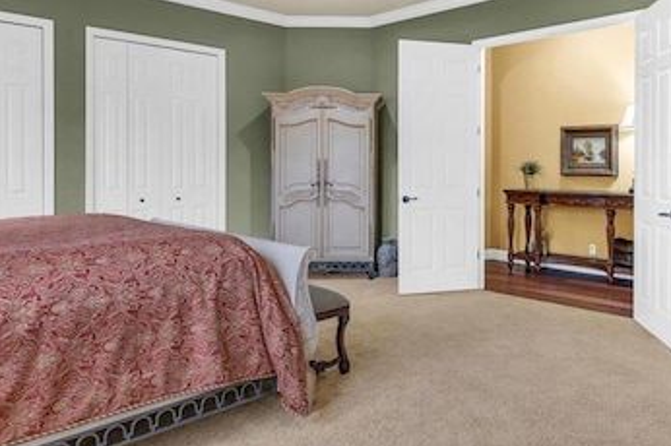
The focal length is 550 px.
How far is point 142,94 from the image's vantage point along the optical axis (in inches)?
209

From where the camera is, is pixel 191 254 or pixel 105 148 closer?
pixel 191 254

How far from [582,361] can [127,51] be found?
14.9 feet

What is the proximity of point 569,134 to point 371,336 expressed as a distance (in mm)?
3442

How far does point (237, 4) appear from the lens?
225 inches

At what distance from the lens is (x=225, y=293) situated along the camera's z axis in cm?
254

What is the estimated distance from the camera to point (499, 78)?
6441 mm

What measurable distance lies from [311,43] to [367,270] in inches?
102

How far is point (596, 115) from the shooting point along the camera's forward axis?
18.0 feet

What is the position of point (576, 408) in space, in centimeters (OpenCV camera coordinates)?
(117, 89, 261)

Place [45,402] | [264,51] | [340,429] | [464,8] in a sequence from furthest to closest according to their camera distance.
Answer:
1. [264,51]
2. [464,8]
3. [340,429]
4. [45,402]

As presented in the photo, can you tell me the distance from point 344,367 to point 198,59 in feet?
12.0

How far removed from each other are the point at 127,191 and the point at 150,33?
1450mm

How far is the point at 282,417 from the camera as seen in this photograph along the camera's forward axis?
2.75 m

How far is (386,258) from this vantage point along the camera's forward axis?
571 cm

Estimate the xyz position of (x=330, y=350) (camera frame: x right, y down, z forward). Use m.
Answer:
(0.00, 0.78, 3.61)

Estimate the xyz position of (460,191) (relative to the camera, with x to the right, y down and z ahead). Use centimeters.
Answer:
(118, -30, 501)

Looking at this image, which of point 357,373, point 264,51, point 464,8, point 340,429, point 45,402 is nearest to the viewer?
point 45,402

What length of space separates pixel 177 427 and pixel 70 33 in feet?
12.0

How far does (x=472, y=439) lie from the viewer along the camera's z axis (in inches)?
95.0

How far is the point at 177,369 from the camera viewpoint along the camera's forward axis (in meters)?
2.44

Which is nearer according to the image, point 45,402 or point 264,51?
point 45,402

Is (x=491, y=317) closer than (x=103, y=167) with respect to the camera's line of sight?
Yes
